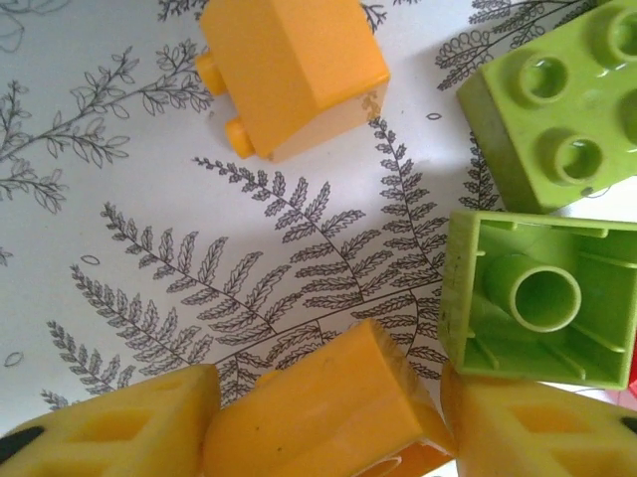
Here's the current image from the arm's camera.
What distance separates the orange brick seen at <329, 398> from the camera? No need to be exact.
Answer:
about 7 cm
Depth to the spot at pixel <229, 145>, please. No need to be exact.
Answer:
about 10 cm
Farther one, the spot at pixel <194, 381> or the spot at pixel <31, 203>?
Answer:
the spot at pixel <31, 203>
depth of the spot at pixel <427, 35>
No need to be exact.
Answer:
about 9 cm
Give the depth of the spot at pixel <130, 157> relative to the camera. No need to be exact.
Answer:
about 10 cm
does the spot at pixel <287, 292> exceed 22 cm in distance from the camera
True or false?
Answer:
false
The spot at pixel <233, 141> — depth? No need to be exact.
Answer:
about 9 cm
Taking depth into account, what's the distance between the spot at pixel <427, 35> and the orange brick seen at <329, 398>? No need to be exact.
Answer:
about 8 cm
